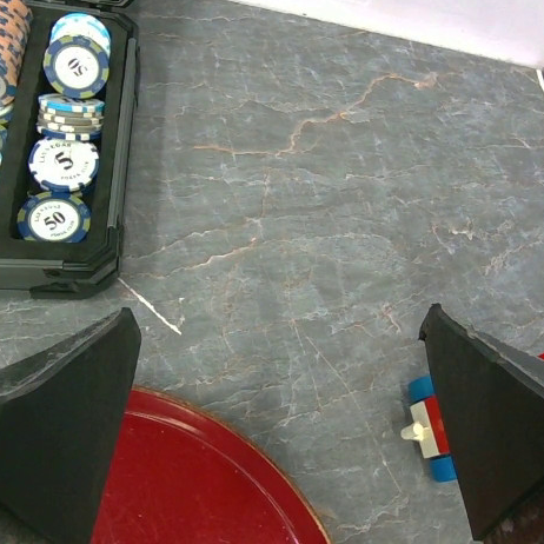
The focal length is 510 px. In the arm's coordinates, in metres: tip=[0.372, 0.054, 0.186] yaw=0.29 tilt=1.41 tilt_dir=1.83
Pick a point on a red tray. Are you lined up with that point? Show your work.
Red tray: at (196, 490)
Where the gripper would land, going straight down: (220, 429)
Error right in the image ≈ -0.010 m
Error up in the image ≈ -0.029 m
Image right, in the arm's axes = (cos(yaw), sin(yaw)) = (cos(0.29), sin(0.29)) = (0.958, 0.286)
Image up, in the arm's axes = (-sin(yaw), cos(yaw)) = (-0.286, 0.958)
Move = error right × image right + error up × image up = -0.010 × (0.958, 0.286) + (-0.029) × (-0.286, 0.958) = (-0.001, -0.031) m
New position = tip + move = (0.372, 0.054) + (-0.001, -0.031) = (0.371, 0.023) m
Distance to move = √((-0.001)² + (-0.031)²) = 0.031 m
Lined up (within 0.02 m)? 0.031 ≥ 0.02, so no
